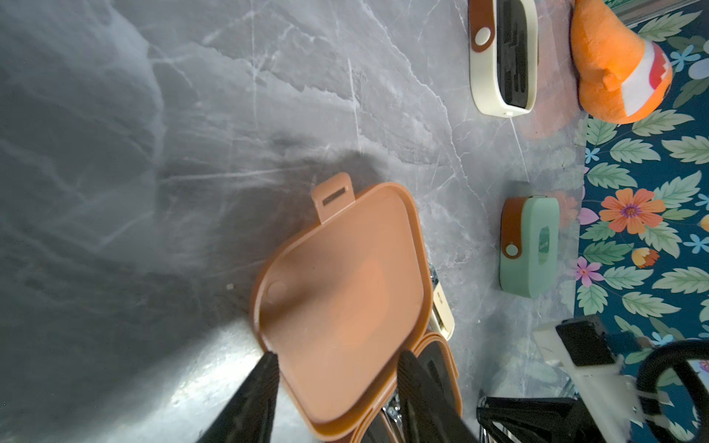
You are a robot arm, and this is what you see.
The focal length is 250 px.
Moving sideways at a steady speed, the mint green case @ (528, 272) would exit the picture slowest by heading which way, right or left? left
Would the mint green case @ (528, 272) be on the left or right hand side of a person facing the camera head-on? left
